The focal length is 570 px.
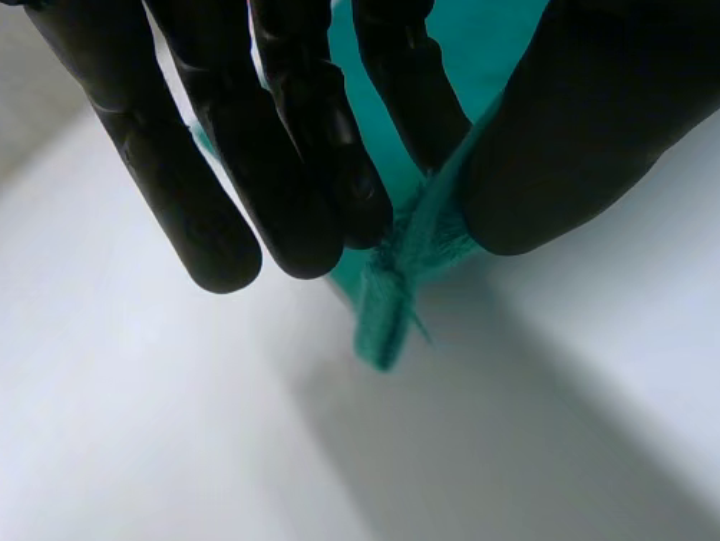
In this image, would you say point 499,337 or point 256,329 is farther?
point 256,329

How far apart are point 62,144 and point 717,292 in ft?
2.170

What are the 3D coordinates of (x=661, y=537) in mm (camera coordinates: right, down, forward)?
(103, 91, 187)

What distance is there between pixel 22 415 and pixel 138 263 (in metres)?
0.127

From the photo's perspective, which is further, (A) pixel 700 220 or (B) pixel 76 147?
(B) pixel 76 147

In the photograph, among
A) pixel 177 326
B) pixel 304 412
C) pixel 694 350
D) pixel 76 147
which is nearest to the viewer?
pixel 694 350

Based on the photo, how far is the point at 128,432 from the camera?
32.0 centimetres

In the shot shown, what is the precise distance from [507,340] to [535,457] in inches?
2.06

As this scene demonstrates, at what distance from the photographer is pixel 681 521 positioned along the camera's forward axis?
0.186 m

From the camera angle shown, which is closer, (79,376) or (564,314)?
(564,314)

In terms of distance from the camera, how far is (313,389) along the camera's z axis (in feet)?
0.908

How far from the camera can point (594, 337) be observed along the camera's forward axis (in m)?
0.231

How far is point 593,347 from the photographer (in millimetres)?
229

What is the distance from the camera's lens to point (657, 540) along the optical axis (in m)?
0.187

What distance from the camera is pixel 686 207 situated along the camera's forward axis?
0.798 ft

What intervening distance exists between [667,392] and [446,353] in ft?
0.298

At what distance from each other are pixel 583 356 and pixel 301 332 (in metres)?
0.141

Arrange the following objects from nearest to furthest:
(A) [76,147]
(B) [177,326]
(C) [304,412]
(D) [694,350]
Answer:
(D) [694,350]
(C) [304,412]
(B) [177,326]
(A) [76,147]

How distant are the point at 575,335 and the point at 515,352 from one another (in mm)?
26

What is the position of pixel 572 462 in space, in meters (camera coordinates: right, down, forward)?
(0.081, 0.073, 0.210)

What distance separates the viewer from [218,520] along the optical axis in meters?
0.262

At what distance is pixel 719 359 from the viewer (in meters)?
0.207

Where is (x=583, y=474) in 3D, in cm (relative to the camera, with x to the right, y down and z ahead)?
(8.3, 7.6, 20.6)
